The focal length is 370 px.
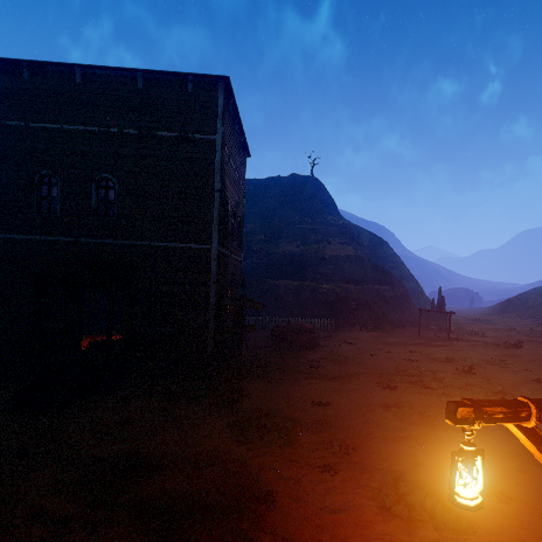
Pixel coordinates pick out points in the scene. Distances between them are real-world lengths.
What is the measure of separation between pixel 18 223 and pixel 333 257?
27.6 metres

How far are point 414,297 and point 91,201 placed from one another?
46242mm

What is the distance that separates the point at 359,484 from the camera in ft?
22.7

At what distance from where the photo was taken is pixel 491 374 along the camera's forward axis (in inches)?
639

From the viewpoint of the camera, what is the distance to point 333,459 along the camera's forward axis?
793 centimetres

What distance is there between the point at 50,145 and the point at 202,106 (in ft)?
18.3

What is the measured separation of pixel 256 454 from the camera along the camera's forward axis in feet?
26.9

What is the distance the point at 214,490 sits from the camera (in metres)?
6.75

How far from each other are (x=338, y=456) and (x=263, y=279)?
95.2ft

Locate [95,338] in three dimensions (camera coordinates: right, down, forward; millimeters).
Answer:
(-7659, 3043, 17257)

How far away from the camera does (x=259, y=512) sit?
609cm

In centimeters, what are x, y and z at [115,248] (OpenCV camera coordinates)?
(-559, -77, 1439)

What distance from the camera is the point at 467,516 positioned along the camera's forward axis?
565 centimetres

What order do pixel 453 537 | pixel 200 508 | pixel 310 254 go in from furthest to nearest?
pixel 310 254, pixel 200 508, pixel 453 537

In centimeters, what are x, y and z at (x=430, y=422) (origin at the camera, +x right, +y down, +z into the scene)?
(471, 447, 1030)

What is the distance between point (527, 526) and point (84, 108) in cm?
1734

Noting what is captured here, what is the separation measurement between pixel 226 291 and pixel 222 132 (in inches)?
251

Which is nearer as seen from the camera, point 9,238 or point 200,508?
point 200,508

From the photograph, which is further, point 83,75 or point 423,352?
point 423,352

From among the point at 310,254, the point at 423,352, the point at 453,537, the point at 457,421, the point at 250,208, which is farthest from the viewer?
the point at 250,208

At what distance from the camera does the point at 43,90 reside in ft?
48.3

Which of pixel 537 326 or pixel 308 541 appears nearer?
pixel 308 541

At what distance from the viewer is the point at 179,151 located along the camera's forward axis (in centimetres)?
1440
